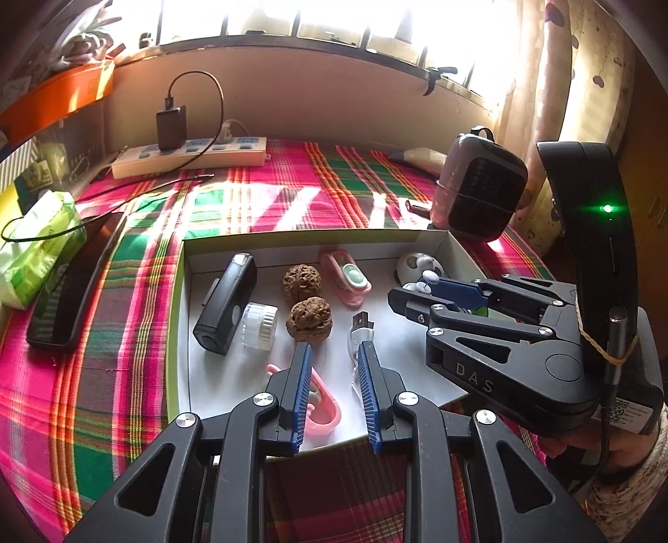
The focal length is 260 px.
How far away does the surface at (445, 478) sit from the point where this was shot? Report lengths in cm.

Looks like 4.4 cm.

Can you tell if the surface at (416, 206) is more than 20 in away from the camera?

no

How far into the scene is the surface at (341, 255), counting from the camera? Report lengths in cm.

It's about 20.1 cm away.

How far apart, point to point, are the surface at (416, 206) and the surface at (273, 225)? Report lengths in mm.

My estimate is 195 mm.

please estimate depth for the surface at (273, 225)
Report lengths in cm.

Somewhere near 24.1 cm.

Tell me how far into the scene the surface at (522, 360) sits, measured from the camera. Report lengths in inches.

Close to 3.0 in.

